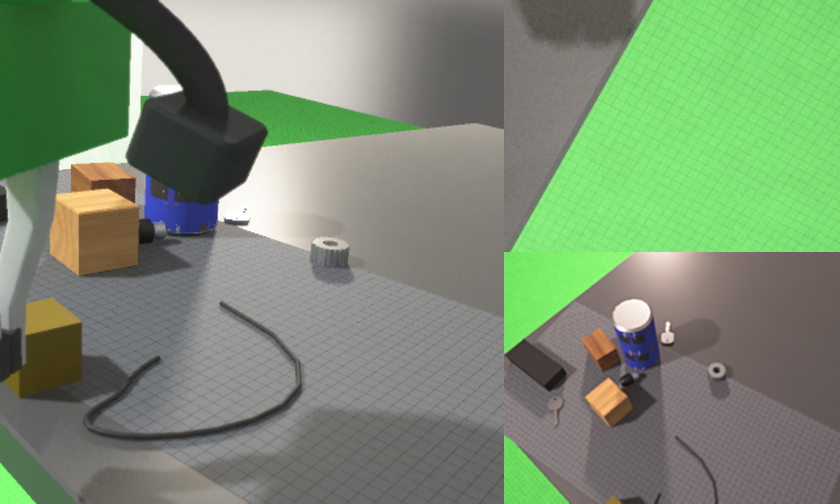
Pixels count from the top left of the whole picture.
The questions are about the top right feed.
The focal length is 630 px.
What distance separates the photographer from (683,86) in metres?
0.974

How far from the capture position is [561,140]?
166mm

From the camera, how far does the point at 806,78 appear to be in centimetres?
97.9

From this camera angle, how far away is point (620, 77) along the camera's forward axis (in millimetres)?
963

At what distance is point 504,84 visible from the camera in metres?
0.159

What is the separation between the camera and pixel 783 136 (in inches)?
40.03
